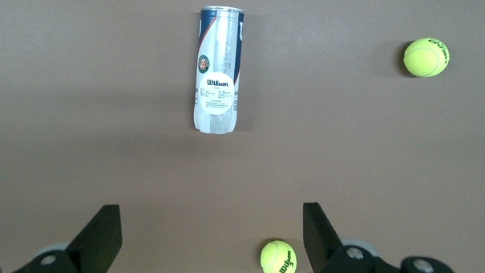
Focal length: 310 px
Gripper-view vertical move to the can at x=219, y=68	Up.
